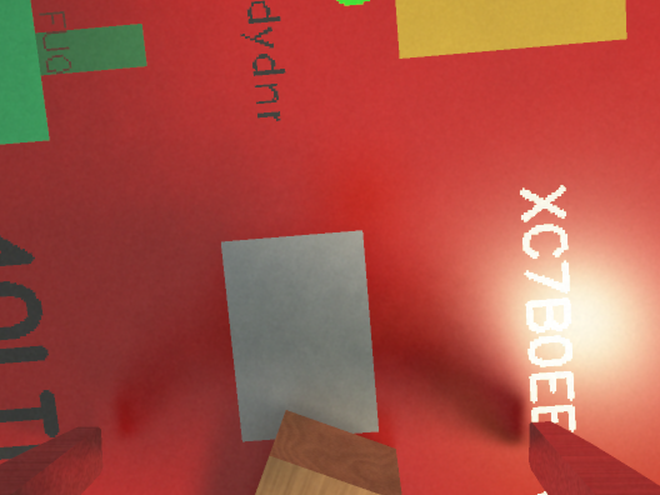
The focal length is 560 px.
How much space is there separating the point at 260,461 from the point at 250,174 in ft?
0.221

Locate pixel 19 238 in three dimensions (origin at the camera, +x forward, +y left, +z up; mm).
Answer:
(131, 71, 2)

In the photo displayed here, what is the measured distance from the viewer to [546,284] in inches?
4.90

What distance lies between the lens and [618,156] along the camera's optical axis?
121mm

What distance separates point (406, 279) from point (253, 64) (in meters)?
0.059

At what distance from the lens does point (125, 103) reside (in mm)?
126

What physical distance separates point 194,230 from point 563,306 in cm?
8.6

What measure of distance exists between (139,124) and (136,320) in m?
0.045

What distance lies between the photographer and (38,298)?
0.432 feet

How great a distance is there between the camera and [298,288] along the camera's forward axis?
128 mm

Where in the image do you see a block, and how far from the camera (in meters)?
[323,494], 0.107 meters

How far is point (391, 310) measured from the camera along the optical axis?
127 mm

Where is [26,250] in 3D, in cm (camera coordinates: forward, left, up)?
(13.1, 6.9, -0.1)

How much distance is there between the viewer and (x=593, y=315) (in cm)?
12.4

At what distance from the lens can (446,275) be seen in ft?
0.412
